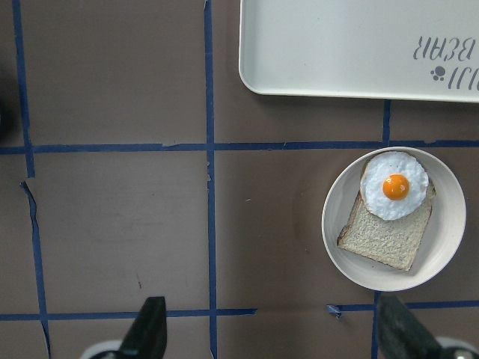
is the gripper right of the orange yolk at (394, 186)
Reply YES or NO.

NO

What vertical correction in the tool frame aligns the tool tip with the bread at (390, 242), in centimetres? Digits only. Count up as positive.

-6

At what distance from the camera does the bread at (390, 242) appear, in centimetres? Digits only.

47

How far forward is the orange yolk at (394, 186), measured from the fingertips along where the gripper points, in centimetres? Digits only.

29

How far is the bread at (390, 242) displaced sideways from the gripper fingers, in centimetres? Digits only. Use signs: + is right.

19

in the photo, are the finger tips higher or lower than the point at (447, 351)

higher

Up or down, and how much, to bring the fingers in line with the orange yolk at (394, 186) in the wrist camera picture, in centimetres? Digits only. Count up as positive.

2

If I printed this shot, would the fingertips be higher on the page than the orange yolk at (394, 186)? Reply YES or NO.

NO

